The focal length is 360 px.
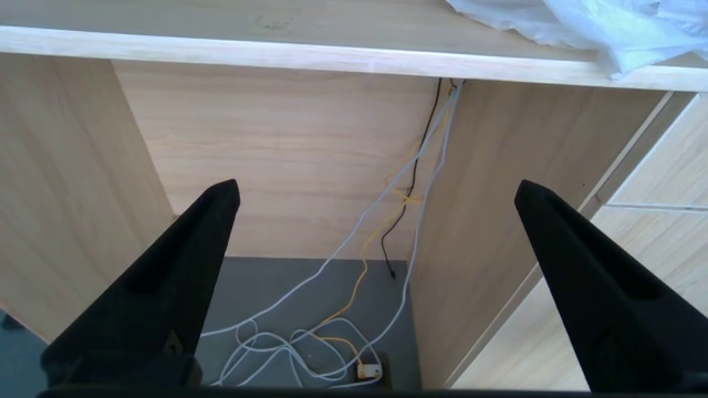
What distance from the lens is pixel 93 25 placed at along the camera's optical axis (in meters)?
0.252

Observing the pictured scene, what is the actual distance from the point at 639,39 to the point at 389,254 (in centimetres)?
105.5

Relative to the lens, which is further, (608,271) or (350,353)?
(350,353)

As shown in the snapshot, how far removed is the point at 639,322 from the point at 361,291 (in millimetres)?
1155

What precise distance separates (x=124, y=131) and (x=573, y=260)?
93.3 centimetres

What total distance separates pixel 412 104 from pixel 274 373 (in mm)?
806

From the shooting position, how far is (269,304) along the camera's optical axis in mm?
1166

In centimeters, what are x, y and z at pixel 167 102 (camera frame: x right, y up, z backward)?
(-42.3, 24.1, -82.7)

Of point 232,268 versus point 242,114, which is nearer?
point 242,114

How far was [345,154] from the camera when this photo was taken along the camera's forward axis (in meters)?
0.952

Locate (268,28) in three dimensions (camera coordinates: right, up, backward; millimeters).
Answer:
(-65, 134, -272)

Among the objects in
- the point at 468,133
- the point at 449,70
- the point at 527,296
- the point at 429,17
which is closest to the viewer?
the point at 449,70

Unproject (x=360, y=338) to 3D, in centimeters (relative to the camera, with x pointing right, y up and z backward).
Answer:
(0.8, -38.2, -111.5)

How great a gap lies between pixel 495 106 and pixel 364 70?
18.06 inches

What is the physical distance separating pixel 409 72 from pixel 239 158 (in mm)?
768

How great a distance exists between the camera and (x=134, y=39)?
245 mm

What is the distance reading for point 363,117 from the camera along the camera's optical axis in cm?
87.7

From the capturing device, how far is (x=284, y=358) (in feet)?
3.512

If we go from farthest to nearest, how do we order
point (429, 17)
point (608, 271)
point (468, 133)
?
point (468, 133)
point (429, 17)
point (608, 271)

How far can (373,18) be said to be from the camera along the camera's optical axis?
1.016ft

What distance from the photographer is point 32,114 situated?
0.575m

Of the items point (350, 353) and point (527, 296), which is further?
point (350, 353)

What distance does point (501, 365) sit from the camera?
2.418 feet
